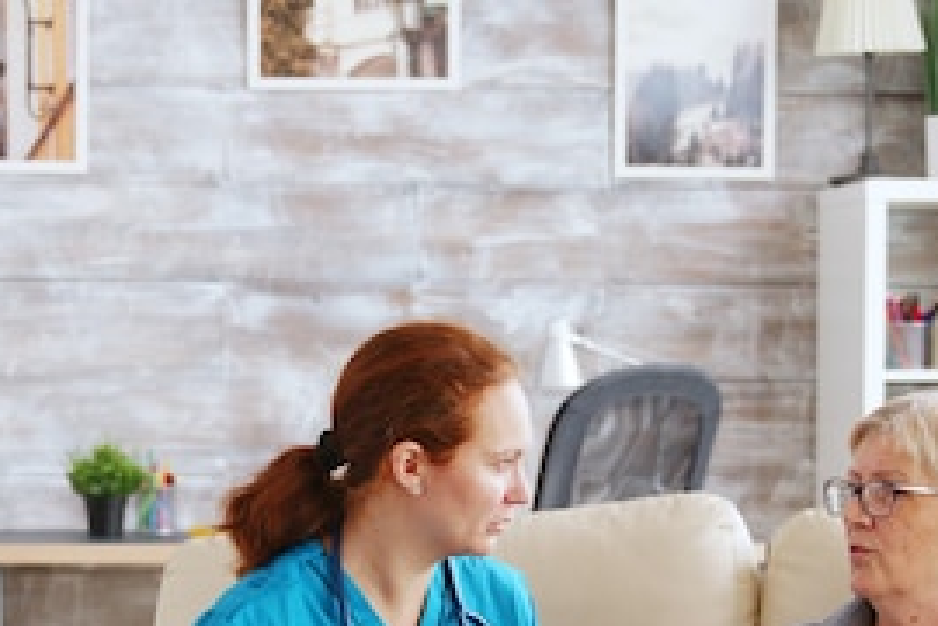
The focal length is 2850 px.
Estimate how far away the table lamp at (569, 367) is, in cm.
584.4
